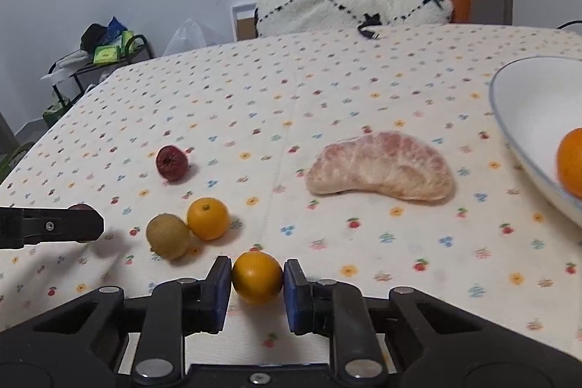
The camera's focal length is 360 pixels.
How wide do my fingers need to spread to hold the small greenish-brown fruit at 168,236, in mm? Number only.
27
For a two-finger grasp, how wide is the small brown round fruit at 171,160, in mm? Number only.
26
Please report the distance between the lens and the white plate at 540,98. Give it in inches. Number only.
8
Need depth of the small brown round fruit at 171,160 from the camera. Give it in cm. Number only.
25
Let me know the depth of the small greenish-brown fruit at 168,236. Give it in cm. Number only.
19
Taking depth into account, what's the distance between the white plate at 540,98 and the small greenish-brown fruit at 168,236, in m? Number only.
0.29
